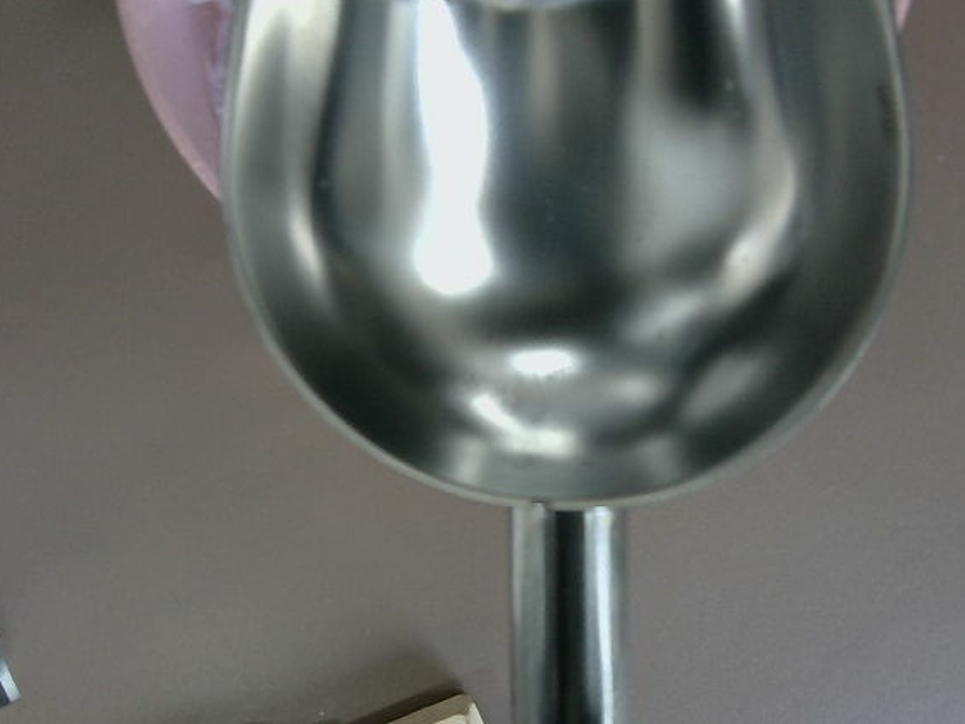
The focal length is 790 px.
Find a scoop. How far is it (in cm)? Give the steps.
Pixel: (564, 247)
Edge pixels: (291, 370), (846, 370)
Size in the image = 846 - 291 = 555 px
Physical size ≈ 8.9 cm
Distance from the camera = focal length * physical size / size in the image = 790 * 8.9 / 555 = 12.7 cm
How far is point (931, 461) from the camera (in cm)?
29.3
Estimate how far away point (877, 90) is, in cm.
12.8
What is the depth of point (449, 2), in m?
0.13
